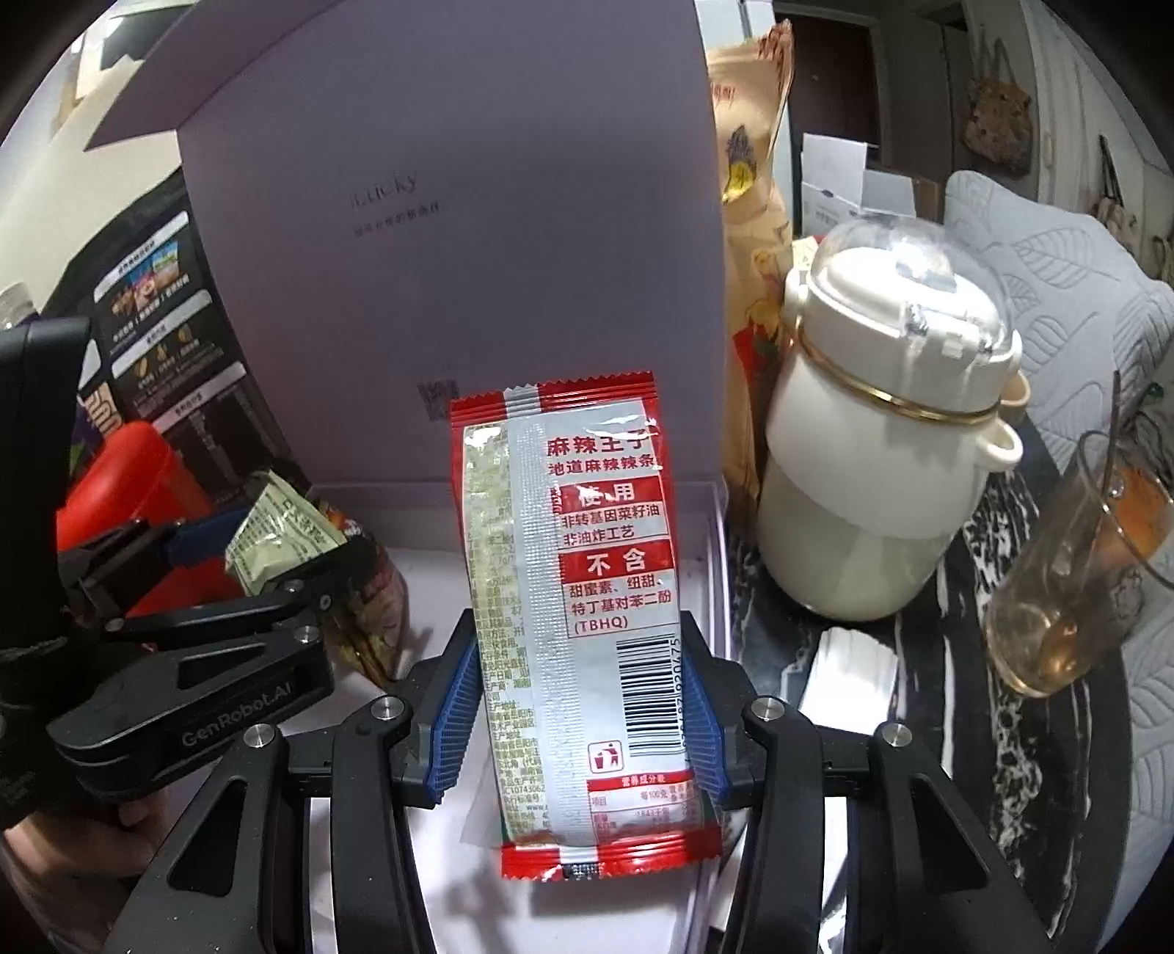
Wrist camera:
Would the bright red candy packet go between two walls 0.08 m apart?
yep

Give me the range from the camera to the bright red candy packet. Tell me briefly.
The distance from the camera to the bright red candy packet is 0.109 m.

